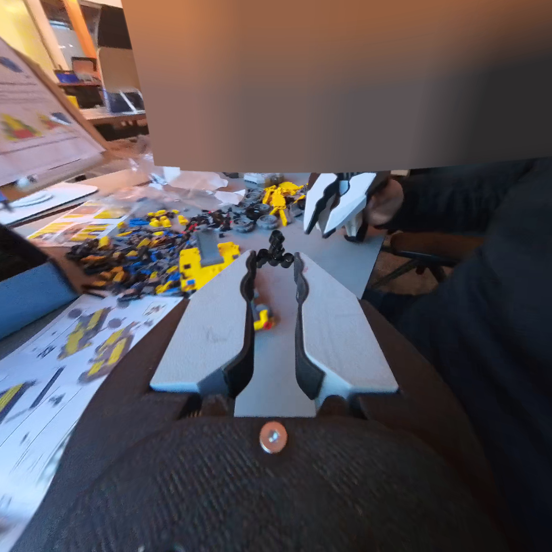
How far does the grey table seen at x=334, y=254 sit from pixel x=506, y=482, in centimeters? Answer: About 26.5 cm
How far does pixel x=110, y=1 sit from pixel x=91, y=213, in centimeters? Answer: About 714.3 cm
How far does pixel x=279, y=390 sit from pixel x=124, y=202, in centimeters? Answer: About 46.3 cm
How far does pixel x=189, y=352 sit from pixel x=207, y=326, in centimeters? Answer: About 1.1 cm
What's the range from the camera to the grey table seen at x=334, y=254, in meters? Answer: About 0.346 m
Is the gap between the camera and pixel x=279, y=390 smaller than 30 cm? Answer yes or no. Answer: Yes
